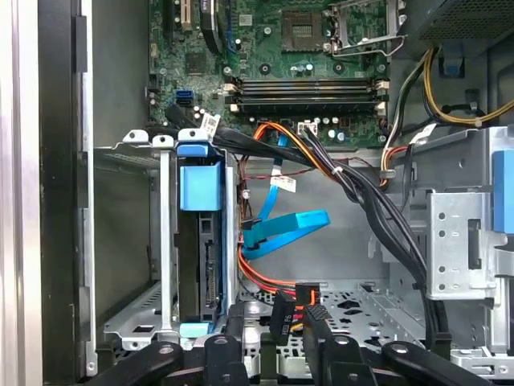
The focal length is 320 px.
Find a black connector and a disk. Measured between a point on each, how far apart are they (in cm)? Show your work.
Black connector: pixel (285, 310), depth: about 16.5 cm
Disk: pixel (198, 249), depth: about 19.2 cm
Difference in the image plane: about 5.7 cm
Depth difference = 19.2 - 16.5 = 2.7 cm
Straight-line distance = sqrt(difference in the image plane^2 + depth difference^2) = sqrt(5.7^2 + 2.7^2) = 6.3 cm
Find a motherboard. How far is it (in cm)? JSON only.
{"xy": [304, 65], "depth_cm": 32.4}
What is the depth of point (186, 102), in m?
0.32
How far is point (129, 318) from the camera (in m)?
0.21
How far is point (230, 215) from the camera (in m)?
0.20
